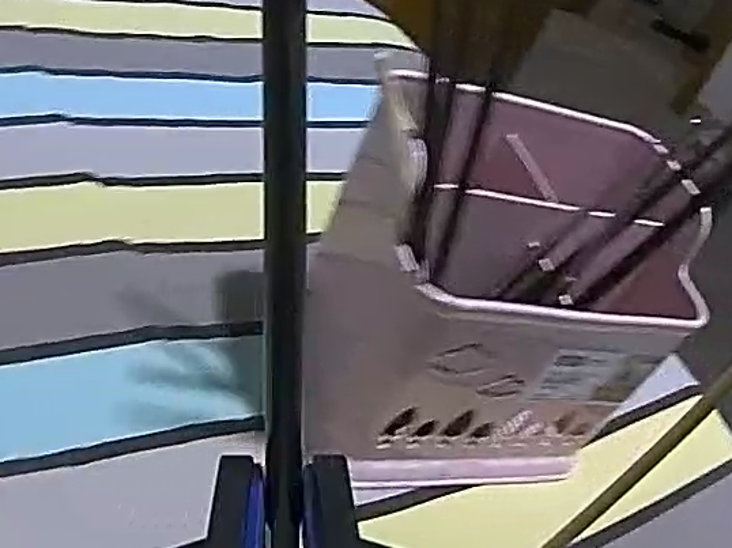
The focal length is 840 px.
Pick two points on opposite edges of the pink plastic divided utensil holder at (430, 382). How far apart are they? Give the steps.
Actual size: about 17.1 cm
Edge pixels: (462, 481), (553, 106)
Size in pixels = sqrt((553 - 462)^2 + (481 - 106)^2) = 386 px
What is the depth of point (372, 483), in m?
0.343
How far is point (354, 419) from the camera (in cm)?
32.6
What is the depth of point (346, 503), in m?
0.105
